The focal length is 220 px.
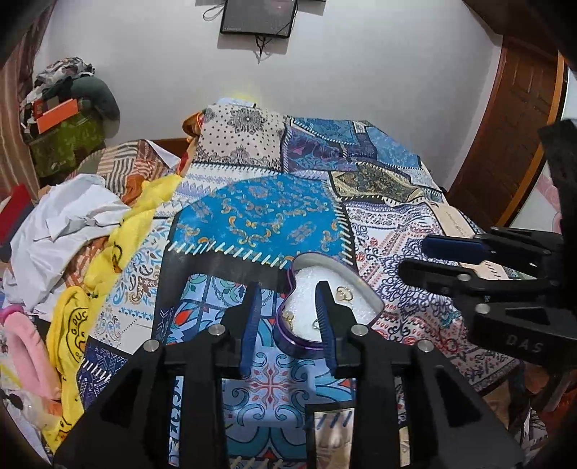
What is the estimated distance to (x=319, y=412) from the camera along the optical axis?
126mm

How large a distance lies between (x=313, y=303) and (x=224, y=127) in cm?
49.0

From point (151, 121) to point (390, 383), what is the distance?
1.643 m

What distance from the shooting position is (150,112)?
109.0 centimetres

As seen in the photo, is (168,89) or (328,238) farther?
(168,89)

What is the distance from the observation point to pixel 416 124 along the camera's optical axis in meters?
1.432

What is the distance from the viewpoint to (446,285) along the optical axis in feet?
0.277

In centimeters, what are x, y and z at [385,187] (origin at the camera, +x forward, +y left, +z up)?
(46.4, -21.9, 10.4)

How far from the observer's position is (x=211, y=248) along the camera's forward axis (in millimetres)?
224

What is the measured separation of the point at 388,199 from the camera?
0.376 meters

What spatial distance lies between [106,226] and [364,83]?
1584mm

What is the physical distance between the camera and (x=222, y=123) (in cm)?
50.2

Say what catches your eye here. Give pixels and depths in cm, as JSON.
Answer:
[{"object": "heart-shaped tin", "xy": [289, 339], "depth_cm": 15.5}]

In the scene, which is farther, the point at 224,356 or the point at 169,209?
the point at 169,209

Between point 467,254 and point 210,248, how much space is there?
23.2cm

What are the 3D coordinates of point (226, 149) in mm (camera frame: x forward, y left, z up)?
(495, 152, 200)

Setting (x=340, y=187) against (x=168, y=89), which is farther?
(x=168, y=89)

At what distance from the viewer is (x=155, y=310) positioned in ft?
0.618
